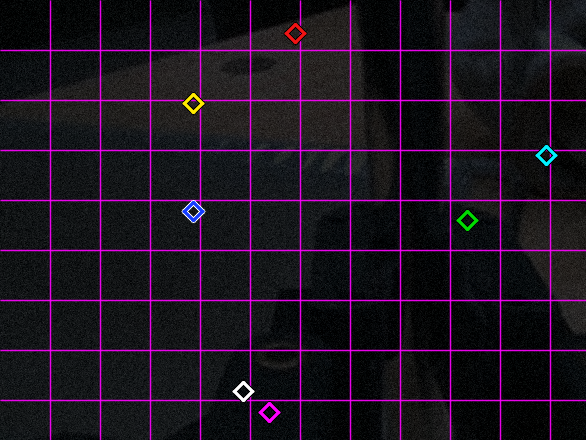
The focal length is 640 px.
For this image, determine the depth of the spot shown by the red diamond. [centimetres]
65.3 cm
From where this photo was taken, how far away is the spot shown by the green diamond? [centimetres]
10.5 cm
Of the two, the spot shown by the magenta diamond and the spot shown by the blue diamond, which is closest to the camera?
the spot shown by the magenta diamond
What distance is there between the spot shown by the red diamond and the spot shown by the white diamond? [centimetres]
62.4 cm
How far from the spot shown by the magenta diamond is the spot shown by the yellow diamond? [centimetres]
45.9 cm
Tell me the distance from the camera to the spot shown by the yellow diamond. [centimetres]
50.2 cm
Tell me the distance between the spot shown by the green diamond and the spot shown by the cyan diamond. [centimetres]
25.7 cm
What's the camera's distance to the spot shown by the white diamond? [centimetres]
6.6 cm
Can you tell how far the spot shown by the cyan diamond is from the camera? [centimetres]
33.6 cm
